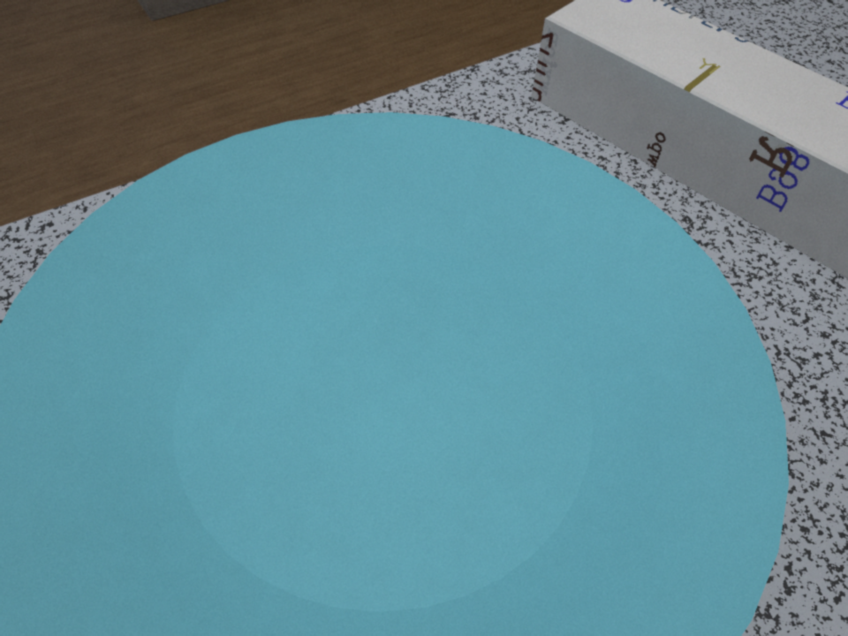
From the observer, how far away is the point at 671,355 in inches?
8.05

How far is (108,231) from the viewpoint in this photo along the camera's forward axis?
21.5 cm

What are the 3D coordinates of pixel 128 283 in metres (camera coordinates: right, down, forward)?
(-0.086, -0.010, 0.212)

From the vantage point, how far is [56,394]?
188 millimetres

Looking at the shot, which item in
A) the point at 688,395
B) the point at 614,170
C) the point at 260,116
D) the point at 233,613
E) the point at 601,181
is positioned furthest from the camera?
the point at 260,116

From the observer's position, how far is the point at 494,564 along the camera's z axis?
17.7 centimetres

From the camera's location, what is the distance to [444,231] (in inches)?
9.46

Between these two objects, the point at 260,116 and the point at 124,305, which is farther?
the point at 260,116

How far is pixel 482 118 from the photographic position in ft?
0.943

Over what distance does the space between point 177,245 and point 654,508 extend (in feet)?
0.507

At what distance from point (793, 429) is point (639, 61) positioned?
13.2 centimetres

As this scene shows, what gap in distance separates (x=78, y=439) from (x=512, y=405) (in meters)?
0.113

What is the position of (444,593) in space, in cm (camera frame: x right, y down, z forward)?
(0.5, 6.5, 17.3)

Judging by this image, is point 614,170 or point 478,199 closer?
point 478,199

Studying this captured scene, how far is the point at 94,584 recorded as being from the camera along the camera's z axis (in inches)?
6.30

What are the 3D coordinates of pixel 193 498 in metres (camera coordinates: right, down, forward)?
(-0.058, 0.045, 0.185)

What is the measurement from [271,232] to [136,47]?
1.499 meters

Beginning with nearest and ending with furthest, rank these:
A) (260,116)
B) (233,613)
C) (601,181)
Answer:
(233,613) < (601,181) < (260,116)

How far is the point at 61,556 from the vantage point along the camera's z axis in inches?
6.37

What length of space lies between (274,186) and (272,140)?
0.016m

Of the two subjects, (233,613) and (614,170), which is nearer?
(233,613)

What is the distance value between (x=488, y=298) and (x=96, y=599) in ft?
0.434

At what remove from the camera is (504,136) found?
245mm
